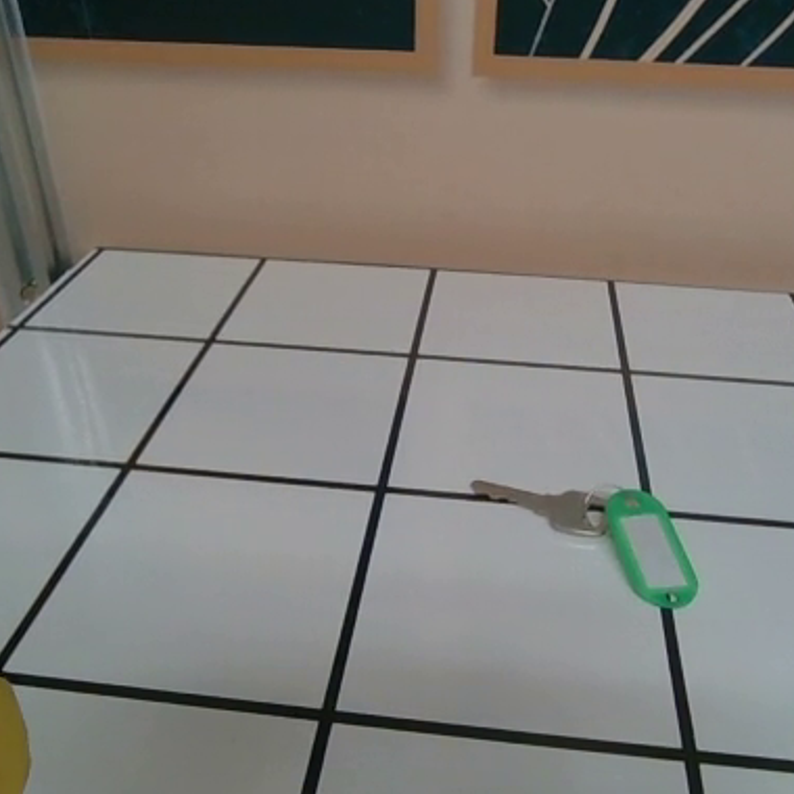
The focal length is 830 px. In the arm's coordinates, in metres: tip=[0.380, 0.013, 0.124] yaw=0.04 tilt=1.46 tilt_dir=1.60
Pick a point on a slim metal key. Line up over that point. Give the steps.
Slim metal key: at (546, 506)
Going straight down, the gripper lands: below the image
Offset right in the image ~ 0.046 m
Offset up in the image ~ 0.177 m
Image right, in the arm's axes = (cos(yaw), sin(yaw)) = (cos(0.04), sin(0.04)) = (0.999, 0.040)
Image up, in the arm's axes = (-sin(yaw), cos(yaw)) = (-0.040, 0.999)
Move = offset right * image right + offset up * image up = 0.046 * (0.999, 0.040) + 0.177 * (-0.040, 0.999) = (0.039, 0.179) m
Target = tip + move = (0.380, 0.013) + (0.039, 0.179) = (0.419, 0.192) m
Length of the move = sqrt(0.039**2 + 0.179**2) = 0.183 m
Already lined up (within 0.02 m)? 0.183 >= 0.02, so no
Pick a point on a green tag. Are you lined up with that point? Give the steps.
Green tag: at (650, 546)
Going straight down, the gripper lands: below the image
Offset right in the image ~ 0.079 m
Offset up in the image ~ 0.153 m
Image right, in the arm's axes = (cos(yaw), sin(yaw)) = (cos(0.04), sin(0.04)) = (0.999, 0.040)
Image up, in the arm's axes = (-sin(yaw), cos(yaw)) = (-0.040, 0.999)
Move = offset right * image right + offset up * image up = 0.079 * (0.999, 0.040) + 0.153 * (-0.040, 0.999) = (0.073, 0.156) m
Target = tip + move = (0.380, 0.013) + (0.073, 0.156) = (0.453, 0.169) m
Length of the move = sqrt(0.073**2 + 0.156**2) = 0.172 m
Lined up (within 0.02 m)? 0.172 >= 0.02, so no
